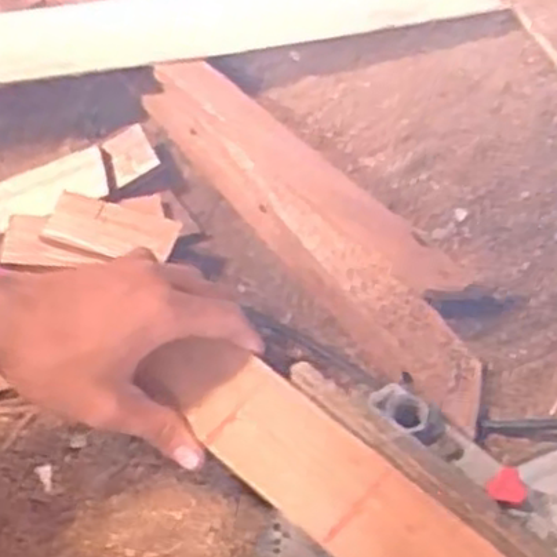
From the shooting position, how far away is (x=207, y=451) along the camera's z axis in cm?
46.5

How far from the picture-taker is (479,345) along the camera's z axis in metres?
0.546

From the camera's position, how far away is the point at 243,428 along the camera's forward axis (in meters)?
0.465

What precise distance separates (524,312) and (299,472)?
191 millimetres

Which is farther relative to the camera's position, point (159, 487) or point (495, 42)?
point (495, 42)

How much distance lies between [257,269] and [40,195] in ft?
0.500

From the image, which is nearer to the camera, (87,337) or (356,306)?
(87,337)

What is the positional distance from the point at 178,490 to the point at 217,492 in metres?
0.022

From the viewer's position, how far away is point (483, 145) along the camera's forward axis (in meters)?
0.620

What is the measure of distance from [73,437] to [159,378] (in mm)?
100

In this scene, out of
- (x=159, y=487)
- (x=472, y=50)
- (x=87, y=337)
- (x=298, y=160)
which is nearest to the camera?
(x=87, y=337)

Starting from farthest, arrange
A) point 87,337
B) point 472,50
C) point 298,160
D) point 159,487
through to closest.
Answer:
point 472,50 > point 298,160 > point 159,487 > point 87,337

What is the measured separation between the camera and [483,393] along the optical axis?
0.535 metres

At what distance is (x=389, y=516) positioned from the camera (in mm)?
435

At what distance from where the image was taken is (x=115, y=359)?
43.2 centimetres

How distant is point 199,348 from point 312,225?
0.136 m

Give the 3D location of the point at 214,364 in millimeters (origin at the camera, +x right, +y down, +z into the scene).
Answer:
(-33, 45, 477)

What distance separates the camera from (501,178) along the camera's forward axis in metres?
0.608

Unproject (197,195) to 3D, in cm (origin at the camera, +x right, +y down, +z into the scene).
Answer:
(-5.3, -5.4, 61.4)

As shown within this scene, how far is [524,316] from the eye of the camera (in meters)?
0.557

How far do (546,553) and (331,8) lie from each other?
0.397 meters

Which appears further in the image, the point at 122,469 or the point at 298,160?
the point at 298,160

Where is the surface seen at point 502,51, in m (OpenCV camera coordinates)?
(0.155, -0.156, 0.650)
